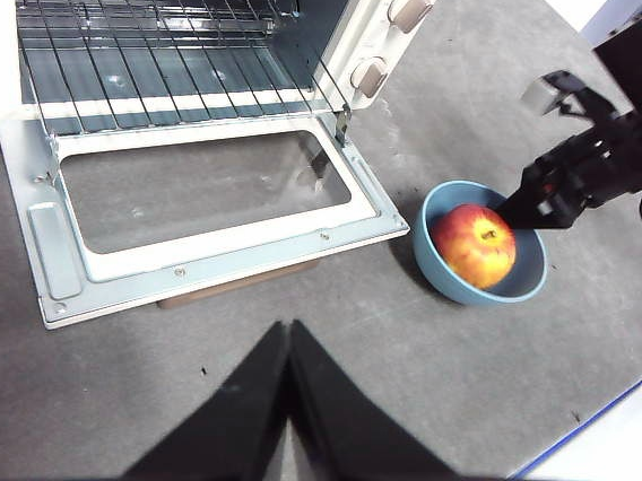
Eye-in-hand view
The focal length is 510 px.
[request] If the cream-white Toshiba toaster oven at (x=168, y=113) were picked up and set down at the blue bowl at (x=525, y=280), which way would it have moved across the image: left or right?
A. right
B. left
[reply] A.
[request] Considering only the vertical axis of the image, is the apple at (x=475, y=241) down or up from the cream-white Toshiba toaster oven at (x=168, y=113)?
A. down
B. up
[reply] A.
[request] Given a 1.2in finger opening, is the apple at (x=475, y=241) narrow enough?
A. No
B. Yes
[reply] A.
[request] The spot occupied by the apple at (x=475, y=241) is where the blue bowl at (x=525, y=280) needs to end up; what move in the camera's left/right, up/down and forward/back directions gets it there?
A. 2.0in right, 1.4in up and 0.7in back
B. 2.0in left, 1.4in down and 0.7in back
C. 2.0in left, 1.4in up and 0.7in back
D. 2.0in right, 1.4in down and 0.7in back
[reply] C.
